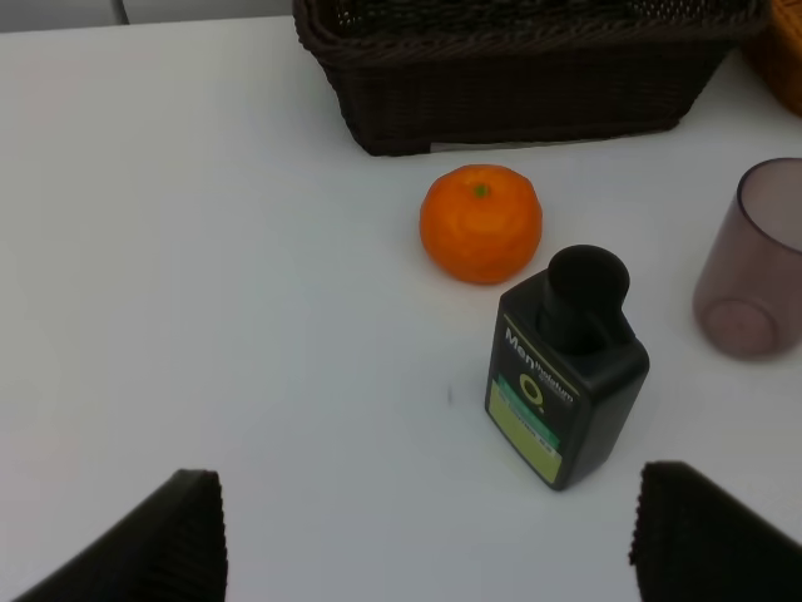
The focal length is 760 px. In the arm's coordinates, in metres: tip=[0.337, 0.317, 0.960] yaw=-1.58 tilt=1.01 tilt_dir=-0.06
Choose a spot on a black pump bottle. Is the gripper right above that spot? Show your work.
Black pump bottle: pixel (568, 375)
Where the gripper would land: below the image
Error right in the image ≈ 0.076 m
Error up in the image ≈ 0.110 m
Image right, in the arm's axes = (cos(yaw), sin(yaw)) = (cos(-1.58), sin(-1.58)) = (-0.009, -1.000)
Image up, in the arm's axes = (-sin(yaw), cos(yaw)) = (1.000, -0.009)
Move = error right × image right + error up × image up = 0.076 × (-0.009, -1.000) + 0.110 × (1.000, -0.009) = (0.109, -0.077) m
Target = tip + move = (0.337, 0.317) + (0.109, -0.077) = (0.446, 0.240) m
Length of the move = √(0.109² + (-0.077)²) = 0.133 m
Lined up (within 0.02 m)? 0.133 ≥ 0.02, so no
